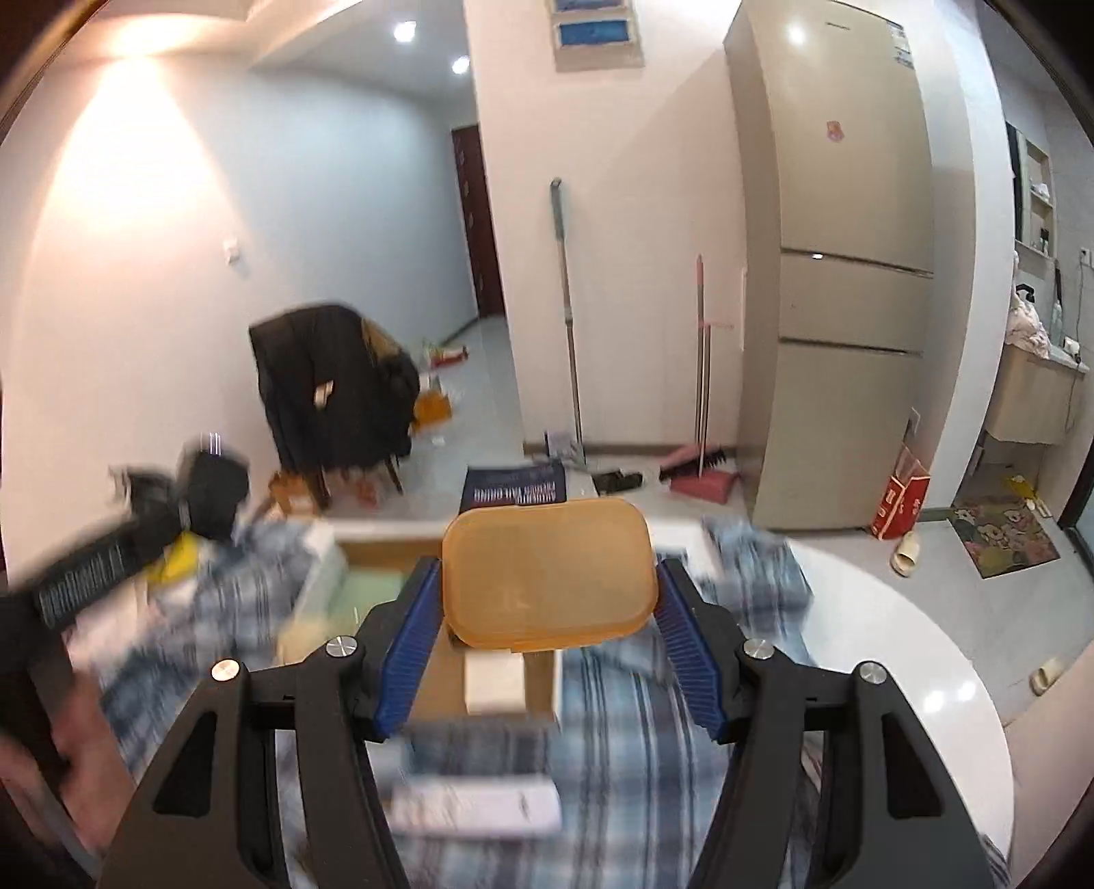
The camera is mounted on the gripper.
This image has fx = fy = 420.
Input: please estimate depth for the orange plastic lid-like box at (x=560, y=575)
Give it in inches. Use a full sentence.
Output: From the viewpoint of this photo, the orange plastic lid-like box at (x=560, y=575) is 4.3 inches away.
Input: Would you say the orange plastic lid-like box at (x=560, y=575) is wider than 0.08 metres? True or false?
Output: False.
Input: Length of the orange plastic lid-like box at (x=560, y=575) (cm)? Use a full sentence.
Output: At its longest, the orange plastic lid-like box at (x=560, y=575) measures roughly 5.8 centimetres.
